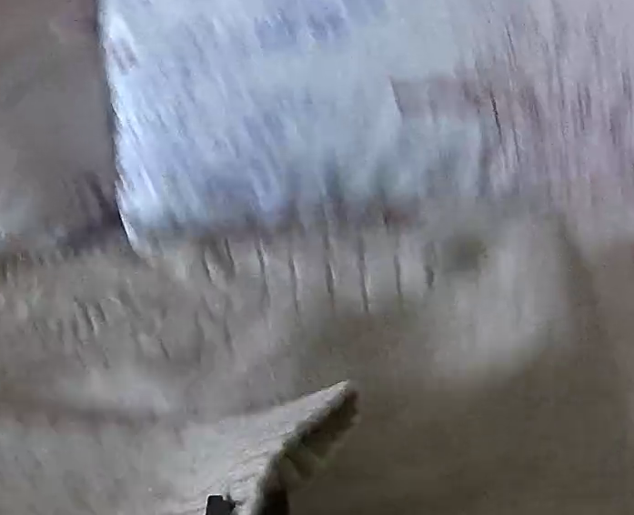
Q: When you look at this picture and think about how far things are from the camera, which would you say is nearer, the point at 232,414 or the point at 238,121?
A: point at 232,414
Q: Estimate the distance between the camera and the point at 406,153. Give it in m. Just the number.
A: 0.238
Q: What's the depth of the point at 36,95 in this frame? Give it in m. Just the number.
A: 0.270
Q: Which of these is closer to the viewer: the point at 385,143 or the point at 627,506?
A: point at 627,506
Q: How far away does the point at 96,305 sit from the point where this was shot? Give it in m. Just the number.
A: 0.258
Q: For the log: distance between the point at 385,143 and the point at 406,153? Give it in m. Just the number.
A: 0.010
